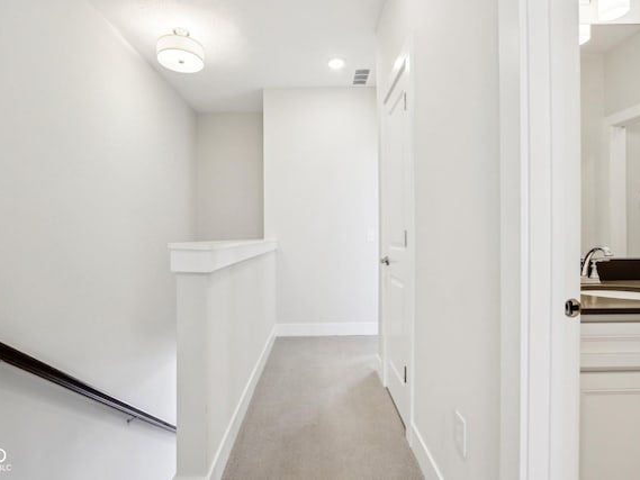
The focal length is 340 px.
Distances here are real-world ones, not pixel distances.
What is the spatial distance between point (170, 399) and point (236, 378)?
7.29ft

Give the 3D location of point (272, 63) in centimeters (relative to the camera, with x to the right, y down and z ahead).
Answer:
(-44, -165, 321)

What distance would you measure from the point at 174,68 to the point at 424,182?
2263mm

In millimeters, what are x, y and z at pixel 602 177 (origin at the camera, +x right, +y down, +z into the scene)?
(1245, -278, 1516)

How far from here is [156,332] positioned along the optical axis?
3363mm

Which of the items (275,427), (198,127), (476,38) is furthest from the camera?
(198,127)

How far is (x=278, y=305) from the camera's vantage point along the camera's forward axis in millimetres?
3720

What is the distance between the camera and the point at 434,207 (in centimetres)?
139

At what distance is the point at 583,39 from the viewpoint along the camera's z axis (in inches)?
58.7

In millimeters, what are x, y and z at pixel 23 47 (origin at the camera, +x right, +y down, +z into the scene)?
(-1598, -1036, 1849)

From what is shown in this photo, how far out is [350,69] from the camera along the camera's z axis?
334 cm

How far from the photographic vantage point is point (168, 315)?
3.63 meters

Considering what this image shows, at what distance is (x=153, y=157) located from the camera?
333 cm

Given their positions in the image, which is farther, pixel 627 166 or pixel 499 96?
pixel 627 166

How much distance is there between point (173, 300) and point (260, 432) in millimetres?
2362

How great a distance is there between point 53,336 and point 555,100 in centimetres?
262

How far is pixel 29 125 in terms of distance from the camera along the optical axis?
6.21 feet

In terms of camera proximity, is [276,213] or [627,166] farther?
[276,213]

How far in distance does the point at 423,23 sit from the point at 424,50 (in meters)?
0.13

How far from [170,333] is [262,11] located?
3.12m

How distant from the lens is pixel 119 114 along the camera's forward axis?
275 centimetres

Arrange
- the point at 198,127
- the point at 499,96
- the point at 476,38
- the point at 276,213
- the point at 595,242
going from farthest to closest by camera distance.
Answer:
the point at 198,127, the point at 276,213, the point at 595,242, the point at 476,38, the point at 499,96

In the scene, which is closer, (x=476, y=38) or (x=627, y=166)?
(x=476, y=38)
